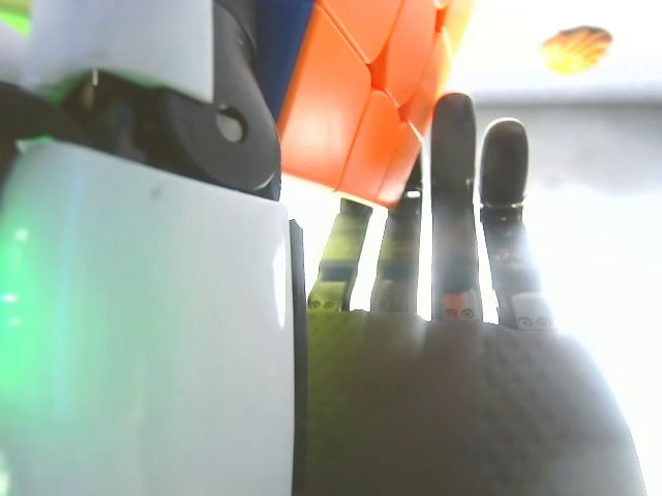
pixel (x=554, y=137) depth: 12.0 in
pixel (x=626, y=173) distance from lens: 11.0 in
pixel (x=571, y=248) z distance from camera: 11.8 in
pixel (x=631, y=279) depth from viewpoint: 11.0 in
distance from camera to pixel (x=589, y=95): 11.1 in
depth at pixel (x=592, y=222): 11.5 in
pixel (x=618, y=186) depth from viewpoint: 11.1 in
